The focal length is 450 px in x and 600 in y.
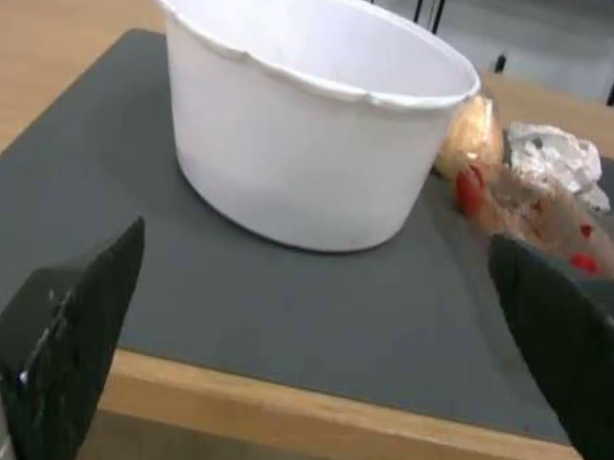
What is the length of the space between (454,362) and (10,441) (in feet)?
0.76

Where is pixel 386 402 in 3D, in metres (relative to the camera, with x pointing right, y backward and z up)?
(0.039, -0.225, -0.065)

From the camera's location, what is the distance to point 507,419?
0.780ft

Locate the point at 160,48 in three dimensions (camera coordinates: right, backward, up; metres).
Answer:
(-0.163, -0.493, 0.152)

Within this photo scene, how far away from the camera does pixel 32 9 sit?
0.49 meters

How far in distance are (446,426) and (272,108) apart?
15.2cm

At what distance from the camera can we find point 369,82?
0.41 m

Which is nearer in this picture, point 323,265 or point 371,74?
point 323,265

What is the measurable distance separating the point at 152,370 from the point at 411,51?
0.941 feet

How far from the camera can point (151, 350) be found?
21.1cm

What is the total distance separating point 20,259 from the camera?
0.22 m

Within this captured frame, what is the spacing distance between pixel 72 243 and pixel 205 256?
7.5 centimetres

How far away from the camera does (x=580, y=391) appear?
9.3 cm

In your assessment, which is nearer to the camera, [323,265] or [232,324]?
[232,324]

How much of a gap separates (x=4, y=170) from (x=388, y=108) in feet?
0.78

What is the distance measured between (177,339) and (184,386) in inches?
0.80

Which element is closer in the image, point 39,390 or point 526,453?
point 39,390

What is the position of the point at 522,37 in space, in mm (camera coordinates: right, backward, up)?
(1404, -3027, 946)

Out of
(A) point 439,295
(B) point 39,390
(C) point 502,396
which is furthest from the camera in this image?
(A) point 439,295

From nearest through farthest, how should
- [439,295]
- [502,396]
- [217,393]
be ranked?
[217,393] → [502,396] → [439,295]

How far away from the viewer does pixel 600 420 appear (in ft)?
0.29

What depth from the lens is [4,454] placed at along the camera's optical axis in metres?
0.07

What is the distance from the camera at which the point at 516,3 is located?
115.70 inches
